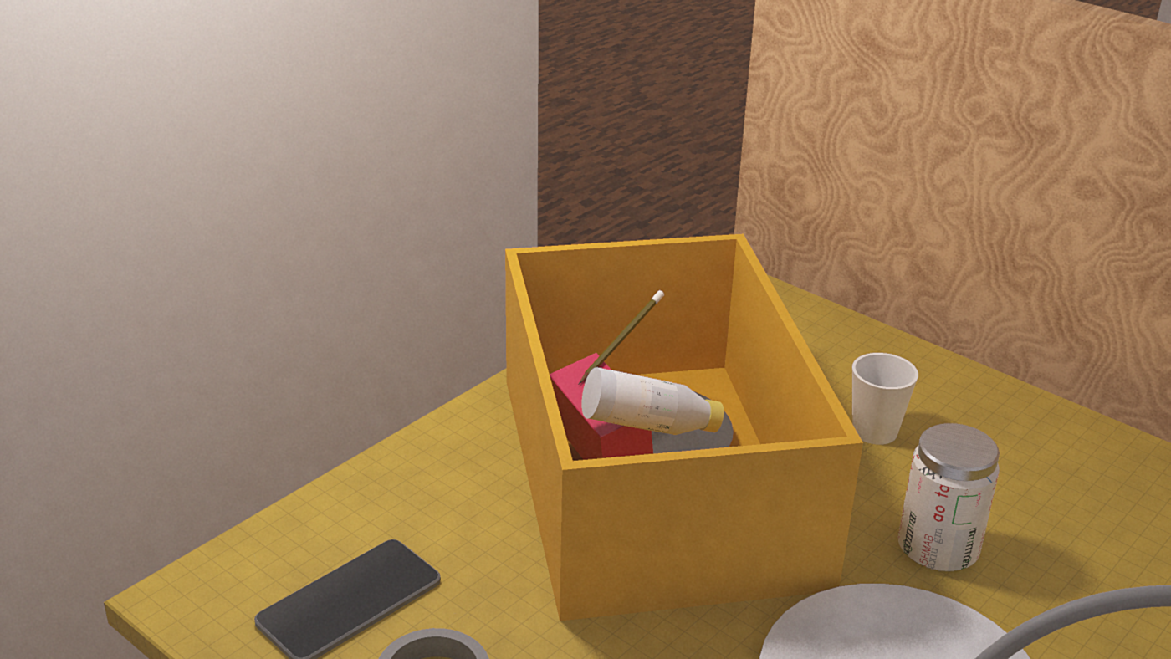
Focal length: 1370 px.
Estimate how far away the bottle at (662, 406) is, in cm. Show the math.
Real size ~ 13.7 cm
Opposite edges: (583, 391), (722, 418)
Apparent size = sqrt((722 - 583)**2 + (418 - 391)**2) = 142 px
Distance = focal length * real size / apparent size = 1370 * 13.7 / 142 = 132.2 cm
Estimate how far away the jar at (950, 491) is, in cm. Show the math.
Real size ~ 13.7 cm
Opposite edges: (935, 568), (963, 425)
Apparent size = sqrt((963 - 935)**2 + (568 - 425)**2) = 146 px
Distance = focal length * real size / apparent size = 1370 * 13.7 / 146 = 128.6 cm
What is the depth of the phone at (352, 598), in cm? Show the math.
Real size ~ 15.6 cm
Opposite edges: (274, 643), (422, 559)
Apparent size = sqrt((422 - 274)**2 + (643 - 559)**2) = 170 px
Distance = focal length * real size / apparent size = 1370 * 15.6 / 170 = 125.7 cm
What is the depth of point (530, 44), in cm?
186.9
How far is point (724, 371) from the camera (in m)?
1.553
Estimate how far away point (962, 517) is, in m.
1.240
